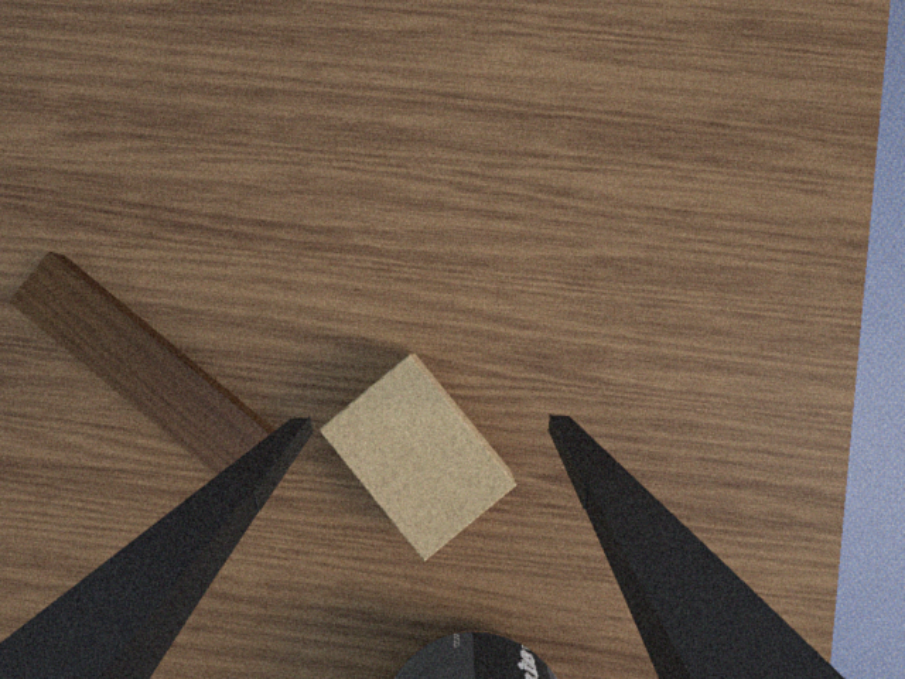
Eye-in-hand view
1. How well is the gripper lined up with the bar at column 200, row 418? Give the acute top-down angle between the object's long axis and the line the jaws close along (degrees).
39
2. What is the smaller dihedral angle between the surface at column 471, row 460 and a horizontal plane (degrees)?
0
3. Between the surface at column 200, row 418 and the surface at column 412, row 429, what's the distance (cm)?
10.1
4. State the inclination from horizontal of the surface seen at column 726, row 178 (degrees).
0
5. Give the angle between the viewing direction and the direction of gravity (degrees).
2
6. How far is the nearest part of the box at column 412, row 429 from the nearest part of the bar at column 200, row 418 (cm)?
2.3
